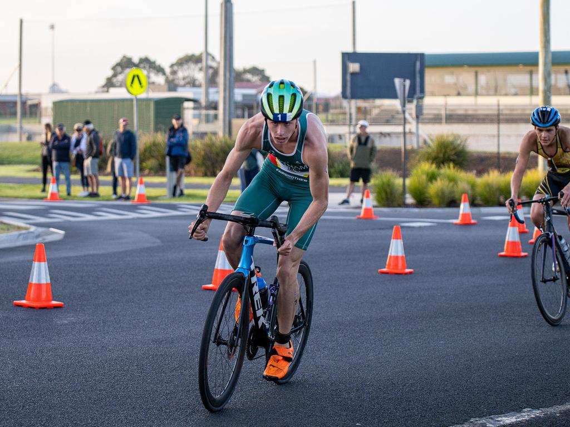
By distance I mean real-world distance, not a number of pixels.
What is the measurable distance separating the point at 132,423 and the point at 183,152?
56.2 feet

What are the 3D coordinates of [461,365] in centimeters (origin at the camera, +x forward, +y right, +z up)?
(648, 125, -107)

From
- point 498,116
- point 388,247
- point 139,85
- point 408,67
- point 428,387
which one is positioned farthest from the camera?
point 408,67

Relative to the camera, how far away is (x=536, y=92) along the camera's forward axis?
5200 centimetres

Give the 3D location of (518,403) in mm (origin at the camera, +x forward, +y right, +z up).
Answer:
(5473, 1392, -1133)

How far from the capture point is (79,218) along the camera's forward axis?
59.8ft

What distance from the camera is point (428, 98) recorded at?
53.9m

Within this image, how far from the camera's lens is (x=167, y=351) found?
6.86 meters

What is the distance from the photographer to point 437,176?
74.5 ft

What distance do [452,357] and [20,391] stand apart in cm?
306

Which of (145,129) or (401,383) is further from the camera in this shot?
(145,129)

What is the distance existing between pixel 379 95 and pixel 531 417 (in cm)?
3299

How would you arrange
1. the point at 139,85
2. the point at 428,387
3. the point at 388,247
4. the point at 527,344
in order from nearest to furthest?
the point at 428,387
the point at 527,344
the point at 388,247
the point at 139,85

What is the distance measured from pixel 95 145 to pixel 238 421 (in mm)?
17738

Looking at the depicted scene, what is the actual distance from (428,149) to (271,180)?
2587 cm

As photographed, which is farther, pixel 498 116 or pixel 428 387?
pixel 498 116

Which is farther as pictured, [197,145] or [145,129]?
[145,129]

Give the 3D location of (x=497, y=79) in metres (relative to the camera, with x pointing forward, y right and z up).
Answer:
(53.12, 12.32, 7.78)

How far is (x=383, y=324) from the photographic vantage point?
26.3 ft

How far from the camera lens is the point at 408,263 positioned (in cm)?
1207

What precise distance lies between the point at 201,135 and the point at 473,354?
38.9 m

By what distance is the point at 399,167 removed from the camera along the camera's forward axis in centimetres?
3541

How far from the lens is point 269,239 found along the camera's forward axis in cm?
559
